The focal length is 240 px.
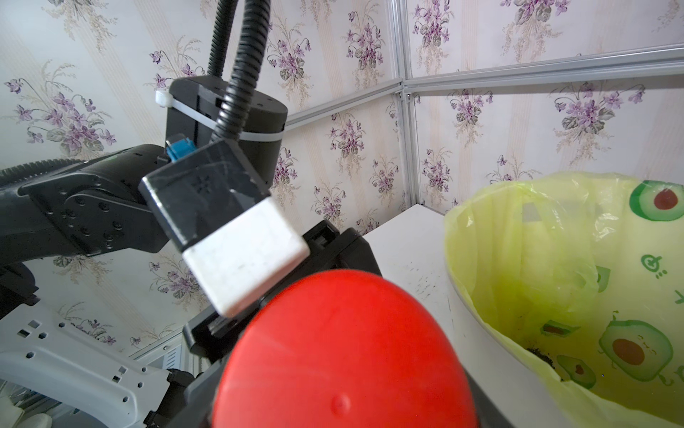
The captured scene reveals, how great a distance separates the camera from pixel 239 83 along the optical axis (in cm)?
7.9

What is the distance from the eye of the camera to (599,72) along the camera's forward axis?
392 mm

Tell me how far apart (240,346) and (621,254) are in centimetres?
39.9

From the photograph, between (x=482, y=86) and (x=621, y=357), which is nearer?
(x=621, y=357)

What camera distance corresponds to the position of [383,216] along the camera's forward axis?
88.9cm

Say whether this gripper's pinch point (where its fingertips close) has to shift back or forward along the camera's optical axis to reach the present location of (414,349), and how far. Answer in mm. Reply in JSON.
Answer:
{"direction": "back", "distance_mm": 34}

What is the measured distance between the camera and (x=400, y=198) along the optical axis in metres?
0.902

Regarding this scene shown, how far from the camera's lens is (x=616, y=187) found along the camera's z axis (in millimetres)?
262

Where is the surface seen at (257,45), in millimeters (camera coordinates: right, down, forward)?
(-29, -52, 80)

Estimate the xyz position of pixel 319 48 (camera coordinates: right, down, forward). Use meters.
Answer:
(-0.062, -0.388, 0.608)

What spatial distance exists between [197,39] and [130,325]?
25.32 inches

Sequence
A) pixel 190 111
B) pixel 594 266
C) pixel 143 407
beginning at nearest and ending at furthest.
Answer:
pixel 190 111 → pixel 594 266 → pixel 143 407

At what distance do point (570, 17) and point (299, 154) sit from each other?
598 mm

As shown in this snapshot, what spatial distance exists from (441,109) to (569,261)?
506mm

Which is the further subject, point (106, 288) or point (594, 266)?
point (106, 288)

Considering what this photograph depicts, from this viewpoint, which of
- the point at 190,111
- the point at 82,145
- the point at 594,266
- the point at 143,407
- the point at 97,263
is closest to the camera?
the point at 190,111

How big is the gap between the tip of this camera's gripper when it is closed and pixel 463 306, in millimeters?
131

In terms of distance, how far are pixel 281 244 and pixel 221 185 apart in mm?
25

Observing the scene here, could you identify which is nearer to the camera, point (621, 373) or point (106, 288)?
point (621, 373)

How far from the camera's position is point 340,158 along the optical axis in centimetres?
73.4

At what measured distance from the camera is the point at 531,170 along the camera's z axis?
1.786ft

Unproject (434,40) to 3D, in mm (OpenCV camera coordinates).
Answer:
(231, -411, 614)

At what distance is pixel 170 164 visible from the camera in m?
0.071

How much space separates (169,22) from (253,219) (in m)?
0.614

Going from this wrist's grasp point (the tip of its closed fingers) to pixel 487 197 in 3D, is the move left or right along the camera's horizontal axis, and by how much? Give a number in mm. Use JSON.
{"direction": "right", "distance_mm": 174}

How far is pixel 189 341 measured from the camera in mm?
117

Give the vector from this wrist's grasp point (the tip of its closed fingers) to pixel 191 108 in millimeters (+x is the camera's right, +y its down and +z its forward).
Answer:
(-98, -112, 57)
